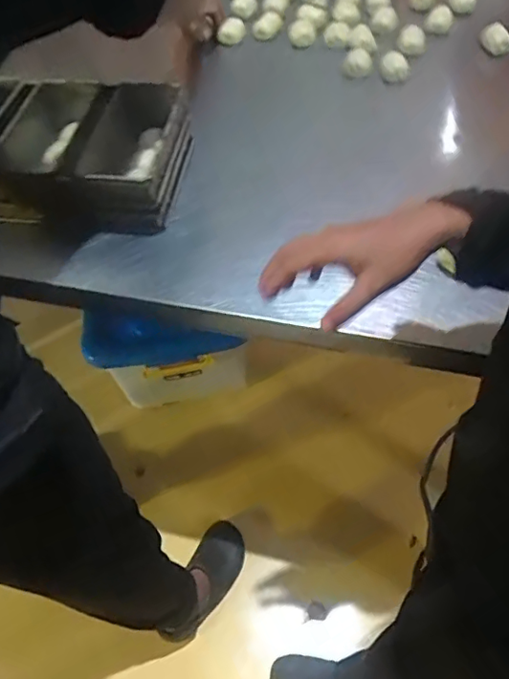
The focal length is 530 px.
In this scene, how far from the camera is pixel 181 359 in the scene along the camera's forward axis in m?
1.292

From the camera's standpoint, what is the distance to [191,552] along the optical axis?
1.266 metres

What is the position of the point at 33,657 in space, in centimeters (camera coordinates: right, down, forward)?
(-48.8, 70.3, 118.2)

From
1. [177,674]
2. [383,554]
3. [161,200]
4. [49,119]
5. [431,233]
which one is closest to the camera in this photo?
[431,233]

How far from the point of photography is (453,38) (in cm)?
107.8

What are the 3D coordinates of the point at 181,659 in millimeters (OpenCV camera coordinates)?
(-162, 709, 1185)

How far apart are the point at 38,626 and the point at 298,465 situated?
70.9 cm

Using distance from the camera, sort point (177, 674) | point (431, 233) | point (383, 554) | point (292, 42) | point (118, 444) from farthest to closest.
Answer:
point (118, 444) → point (383, 554) → point (177, 674) → point (292, 42) → point (431, 233)

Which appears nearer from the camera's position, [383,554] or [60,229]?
[60,229]

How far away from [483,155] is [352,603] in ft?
3.552

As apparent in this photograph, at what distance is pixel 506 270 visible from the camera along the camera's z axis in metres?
0.444

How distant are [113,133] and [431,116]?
2.363ft

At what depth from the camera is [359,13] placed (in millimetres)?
988

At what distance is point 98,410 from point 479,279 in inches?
50.52

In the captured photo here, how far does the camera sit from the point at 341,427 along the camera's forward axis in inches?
56.04

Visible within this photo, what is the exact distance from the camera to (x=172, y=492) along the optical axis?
4.489 feet

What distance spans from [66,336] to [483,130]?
1299mm

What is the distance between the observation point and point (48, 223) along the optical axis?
2.386 feet

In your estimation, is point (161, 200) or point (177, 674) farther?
point (177, 674)

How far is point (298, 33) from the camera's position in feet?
3.062

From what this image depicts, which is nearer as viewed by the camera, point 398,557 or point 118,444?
point 398,557

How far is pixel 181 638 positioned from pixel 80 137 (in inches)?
42.31

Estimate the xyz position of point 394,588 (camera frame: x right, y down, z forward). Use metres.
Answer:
(0.325, 0.578, 1.240)
